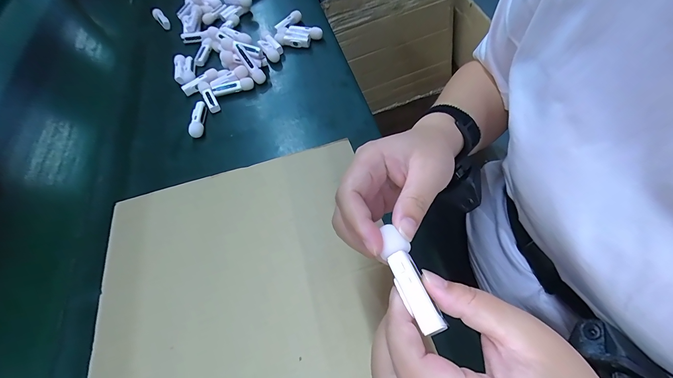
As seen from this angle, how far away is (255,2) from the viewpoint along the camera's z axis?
23.99 inches

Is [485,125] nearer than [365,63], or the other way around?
[485,125]

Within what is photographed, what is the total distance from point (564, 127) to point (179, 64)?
0.556 metres

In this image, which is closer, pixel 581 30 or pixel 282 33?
pixel 581 30

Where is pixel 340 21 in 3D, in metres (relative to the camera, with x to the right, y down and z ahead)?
(0.009, -0.369, 0.646)

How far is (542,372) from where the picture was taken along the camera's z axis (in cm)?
13.4

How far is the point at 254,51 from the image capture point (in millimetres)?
475

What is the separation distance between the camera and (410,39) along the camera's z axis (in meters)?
0.693

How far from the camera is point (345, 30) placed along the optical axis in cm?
64.2

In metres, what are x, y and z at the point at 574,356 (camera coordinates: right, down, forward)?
(0.118, 0.083, 0.145)

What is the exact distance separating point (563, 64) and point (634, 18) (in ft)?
0.136

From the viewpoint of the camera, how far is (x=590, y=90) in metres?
0.199

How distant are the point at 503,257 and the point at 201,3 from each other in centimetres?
69.1

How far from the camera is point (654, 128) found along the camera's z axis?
17.3cm

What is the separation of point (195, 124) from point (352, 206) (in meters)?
0.343

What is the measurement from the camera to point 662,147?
17.0cm

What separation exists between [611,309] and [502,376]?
0.132 meters

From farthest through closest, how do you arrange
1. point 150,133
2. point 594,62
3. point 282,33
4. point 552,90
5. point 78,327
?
point 282,33
point 150,133
point 78,327
point 552,90
point 594,62

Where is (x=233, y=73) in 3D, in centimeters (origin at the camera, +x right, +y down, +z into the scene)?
(-16.3, -18.5, 46.8)

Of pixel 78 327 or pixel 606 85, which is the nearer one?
pixel 606 85

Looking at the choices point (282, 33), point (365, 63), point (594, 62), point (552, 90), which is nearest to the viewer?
point (594, 62)

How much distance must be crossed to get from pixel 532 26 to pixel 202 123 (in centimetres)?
41.4

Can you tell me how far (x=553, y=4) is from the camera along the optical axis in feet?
0.707
